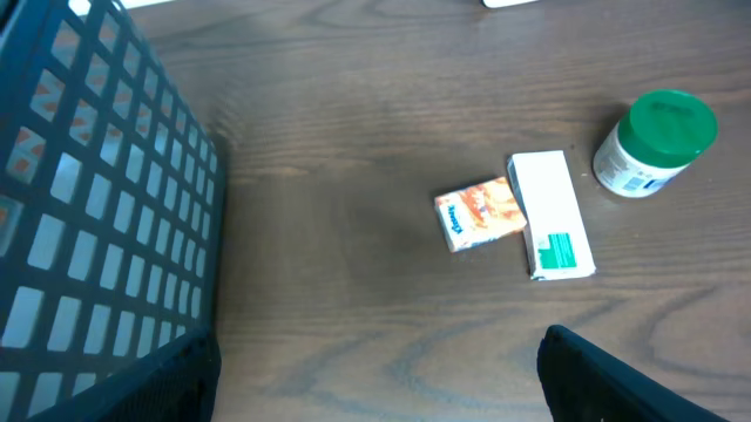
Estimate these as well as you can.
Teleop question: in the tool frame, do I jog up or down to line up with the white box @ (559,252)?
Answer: down
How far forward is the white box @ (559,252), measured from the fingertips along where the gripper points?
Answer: about 22 cm
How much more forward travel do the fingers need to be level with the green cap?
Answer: about 24 cm
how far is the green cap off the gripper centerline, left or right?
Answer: right 24 cm
